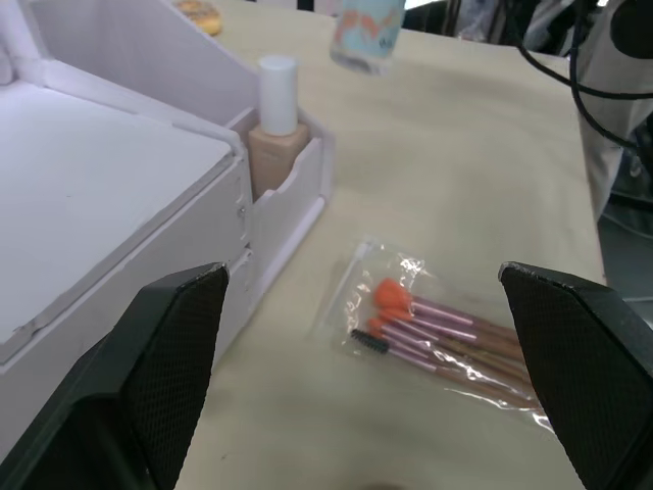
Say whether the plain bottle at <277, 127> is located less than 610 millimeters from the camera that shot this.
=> Yes.
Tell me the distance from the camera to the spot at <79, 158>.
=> About 155 millimeters.
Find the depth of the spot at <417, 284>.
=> About 275 millimeters.
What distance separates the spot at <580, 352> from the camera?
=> About 70 millimeters.
